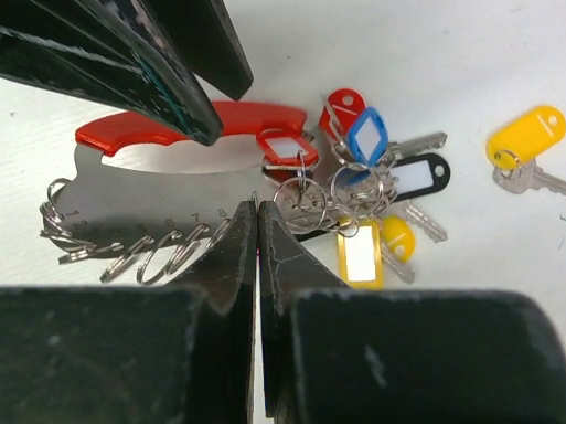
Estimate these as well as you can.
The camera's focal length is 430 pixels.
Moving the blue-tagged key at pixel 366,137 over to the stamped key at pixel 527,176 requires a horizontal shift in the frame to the right.
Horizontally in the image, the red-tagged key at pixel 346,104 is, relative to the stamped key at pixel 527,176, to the left.
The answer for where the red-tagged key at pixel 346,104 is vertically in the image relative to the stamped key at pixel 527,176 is up.
